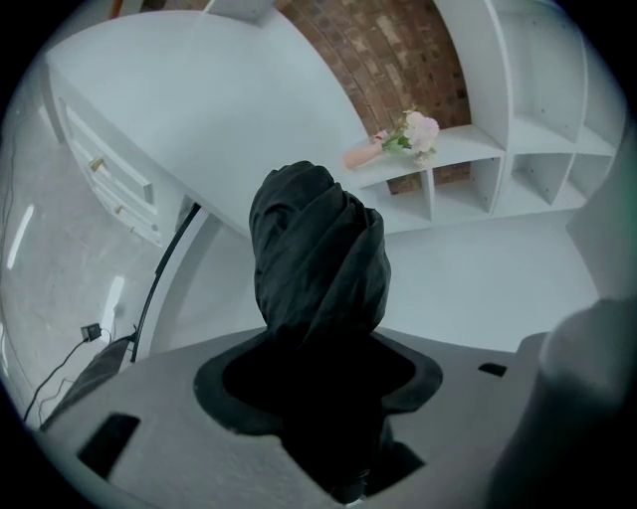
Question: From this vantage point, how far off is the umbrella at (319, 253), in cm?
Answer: 8.5 cm

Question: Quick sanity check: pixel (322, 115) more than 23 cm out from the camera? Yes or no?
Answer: yes

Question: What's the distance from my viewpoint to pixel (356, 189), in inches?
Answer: 19.6 in

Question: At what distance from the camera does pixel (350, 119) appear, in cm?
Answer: 45.0 cm

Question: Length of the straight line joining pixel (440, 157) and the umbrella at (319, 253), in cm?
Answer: 50.9 cm

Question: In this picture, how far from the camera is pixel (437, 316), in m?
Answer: 0.609 m

